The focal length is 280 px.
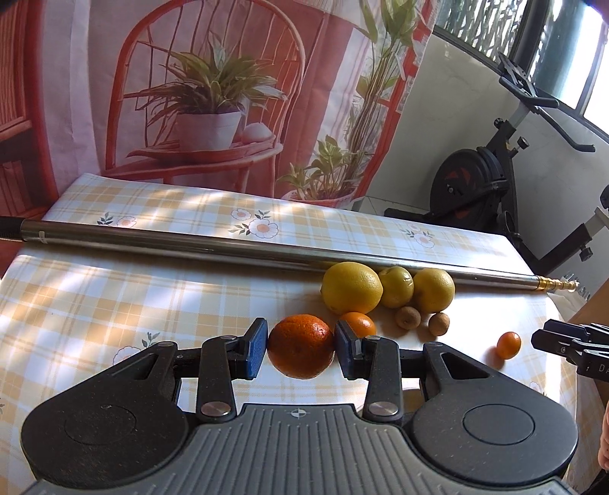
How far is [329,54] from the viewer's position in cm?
54.4

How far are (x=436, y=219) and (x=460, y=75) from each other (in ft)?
2.585

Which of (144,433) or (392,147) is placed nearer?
(144,433)

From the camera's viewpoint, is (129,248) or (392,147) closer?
(129,248)

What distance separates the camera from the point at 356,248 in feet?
1.260

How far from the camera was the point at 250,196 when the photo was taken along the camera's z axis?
430 mm

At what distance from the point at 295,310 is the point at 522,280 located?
1.406 ft

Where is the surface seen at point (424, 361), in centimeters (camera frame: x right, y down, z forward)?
(4.3, 3.6, 8.7)

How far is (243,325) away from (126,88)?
0.425 metres

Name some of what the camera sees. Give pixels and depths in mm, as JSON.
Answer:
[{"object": "big orange", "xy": [302, 345], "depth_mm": 132}, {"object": "metal pole", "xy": [228, 248], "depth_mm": 291}, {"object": "worktop", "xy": [114, 289], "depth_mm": 242}]

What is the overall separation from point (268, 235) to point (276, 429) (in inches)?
12.46

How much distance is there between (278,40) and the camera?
0.447 meters

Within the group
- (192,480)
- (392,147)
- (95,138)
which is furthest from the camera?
(392,147)

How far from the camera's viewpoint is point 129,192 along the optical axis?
361 millimetres

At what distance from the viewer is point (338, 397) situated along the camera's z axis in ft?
0.741

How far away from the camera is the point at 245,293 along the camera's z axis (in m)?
0.284

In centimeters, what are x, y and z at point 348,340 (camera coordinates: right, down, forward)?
(2.1, 3.5, 11.5)

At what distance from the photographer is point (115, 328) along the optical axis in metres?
0.215
